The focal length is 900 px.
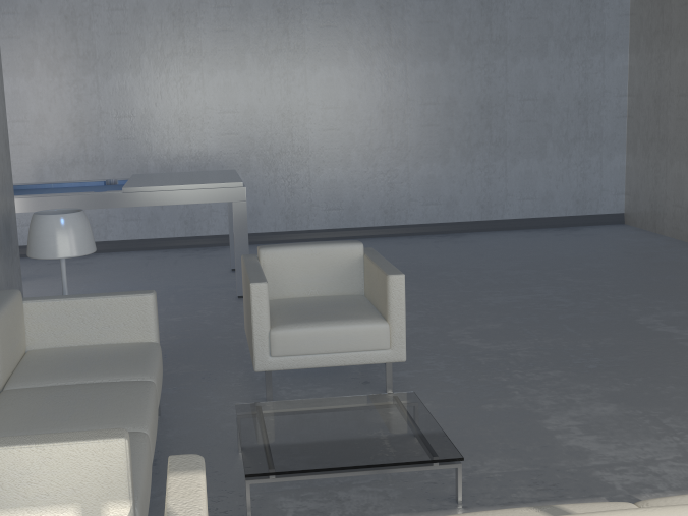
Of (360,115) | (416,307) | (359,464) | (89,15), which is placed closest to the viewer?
(359,464)

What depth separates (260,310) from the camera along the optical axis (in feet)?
14.0

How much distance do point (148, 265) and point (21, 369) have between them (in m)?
4.36

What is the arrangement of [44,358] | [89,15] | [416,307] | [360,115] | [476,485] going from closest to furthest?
[476,485], [44,358], [416,307], [89,15], [360,115]

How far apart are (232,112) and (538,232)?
3.27 m

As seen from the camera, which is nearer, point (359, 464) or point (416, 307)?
point (359, 464)

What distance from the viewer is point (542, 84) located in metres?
9.16

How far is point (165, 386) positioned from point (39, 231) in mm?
1020

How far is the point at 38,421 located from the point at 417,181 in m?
6.44

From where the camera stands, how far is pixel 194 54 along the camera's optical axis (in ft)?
28.0

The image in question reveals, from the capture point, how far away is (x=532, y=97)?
30.1ft

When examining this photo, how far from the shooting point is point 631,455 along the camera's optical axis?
3.68 metres

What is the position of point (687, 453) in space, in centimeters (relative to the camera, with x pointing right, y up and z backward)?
(136, -78, -369)

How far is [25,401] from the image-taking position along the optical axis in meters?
3.30

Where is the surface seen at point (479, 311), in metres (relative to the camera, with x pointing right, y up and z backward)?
(0.89, -0.36, -6.03)

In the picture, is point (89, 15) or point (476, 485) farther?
point (89, 15)

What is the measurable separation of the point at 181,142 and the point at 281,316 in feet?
15.1

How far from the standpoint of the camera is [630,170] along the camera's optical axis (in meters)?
9.36

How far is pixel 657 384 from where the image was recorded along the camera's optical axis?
453 cm

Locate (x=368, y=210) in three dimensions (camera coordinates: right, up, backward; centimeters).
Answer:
(25, 48, -909)

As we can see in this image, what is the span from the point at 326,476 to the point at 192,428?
106 cm

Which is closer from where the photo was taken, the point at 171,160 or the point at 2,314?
the point at 2,314

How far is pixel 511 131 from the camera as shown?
9.19 meters
